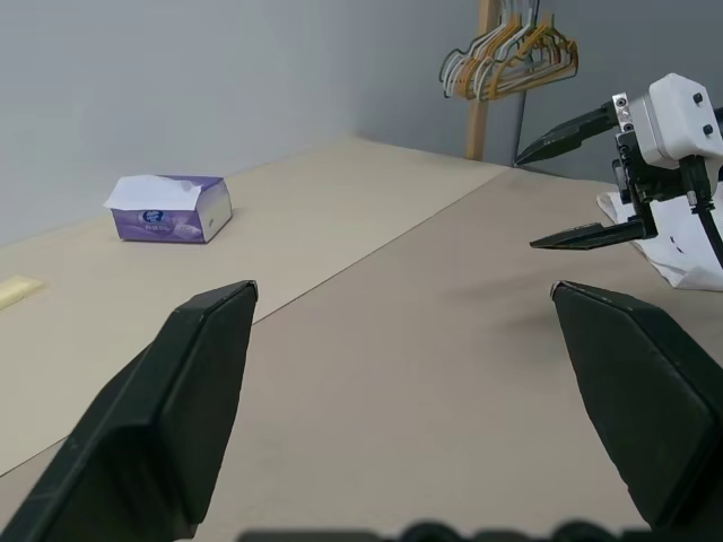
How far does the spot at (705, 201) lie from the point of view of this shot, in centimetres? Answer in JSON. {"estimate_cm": 25.4}
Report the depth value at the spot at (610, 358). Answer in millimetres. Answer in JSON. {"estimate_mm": 80}
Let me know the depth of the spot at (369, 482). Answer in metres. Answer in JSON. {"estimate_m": 0.263}
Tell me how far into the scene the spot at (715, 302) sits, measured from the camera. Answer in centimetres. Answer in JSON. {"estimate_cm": 42.5}
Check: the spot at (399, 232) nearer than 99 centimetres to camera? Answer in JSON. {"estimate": true}
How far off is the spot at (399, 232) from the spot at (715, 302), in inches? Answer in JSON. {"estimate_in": 13.5}
